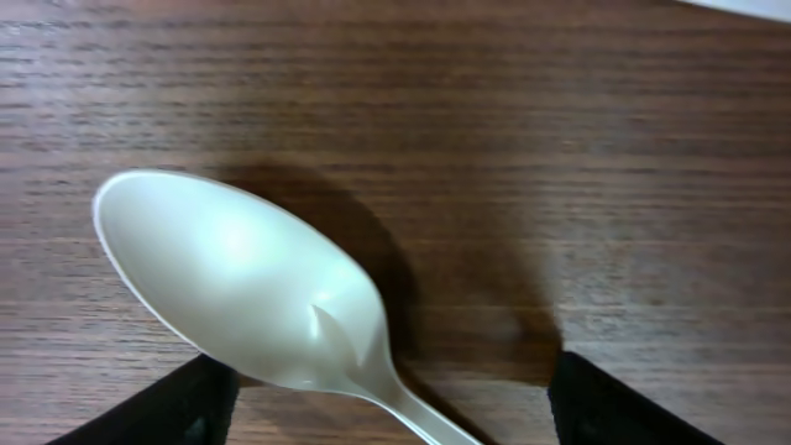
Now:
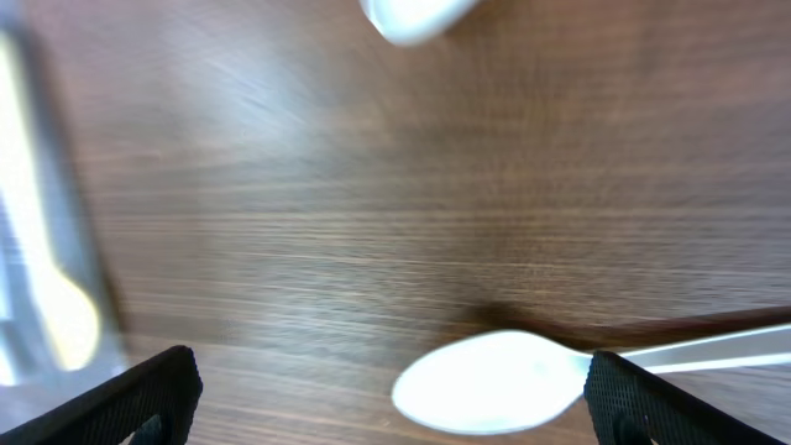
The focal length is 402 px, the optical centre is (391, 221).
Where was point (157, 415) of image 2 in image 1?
on the gripper
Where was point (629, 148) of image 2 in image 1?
[179, 59]
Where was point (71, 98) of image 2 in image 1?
out of view
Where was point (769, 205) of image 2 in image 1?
[359, 148]
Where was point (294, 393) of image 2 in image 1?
out of view
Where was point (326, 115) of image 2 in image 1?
out of view
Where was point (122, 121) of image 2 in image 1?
out of view
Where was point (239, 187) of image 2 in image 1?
out of view
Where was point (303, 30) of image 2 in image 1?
out of view
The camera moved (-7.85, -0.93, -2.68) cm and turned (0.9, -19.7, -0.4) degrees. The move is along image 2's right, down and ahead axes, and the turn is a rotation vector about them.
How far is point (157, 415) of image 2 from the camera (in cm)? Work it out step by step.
In image 1: it moves with the camera, so can't triangulate
Depth ≈ 8.0 cm
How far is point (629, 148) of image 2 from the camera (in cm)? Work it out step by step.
In image 1: (179, 59)
Lens distortion: small
Corrected for the turn = (179, 59) rotated by (-0.9, 19.7, 0.4) degrees = (335, 82)
Disparity in x = 335 - 629 = -294 px
Pixels from centre = 335 - 391 = -56 px
Depth = (focal length · move right - pixels from centre · move ahead) / disparity = (402 · (-7.85) - (-56) · (-2.68)) / (-294) = (-3155.7 - 150.08) / (-294) = -3305.78 / (-294) = 11.2 cm
